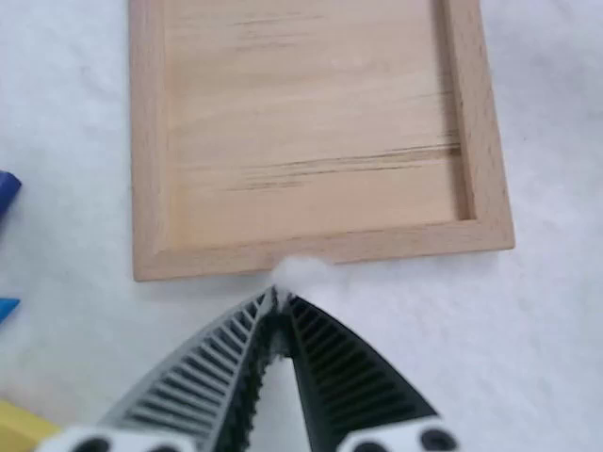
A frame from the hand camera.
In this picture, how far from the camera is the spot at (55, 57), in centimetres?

16.7 centimetres

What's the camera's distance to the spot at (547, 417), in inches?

4.8 inches

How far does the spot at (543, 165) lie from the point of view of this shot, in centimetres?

13.3 centimetres

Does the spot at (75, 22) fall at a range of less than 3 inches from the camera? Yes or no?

no

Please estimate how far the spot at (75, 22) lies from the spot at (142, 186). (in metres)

0.075 metres

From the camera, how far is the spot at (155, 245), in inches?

5.8 inches

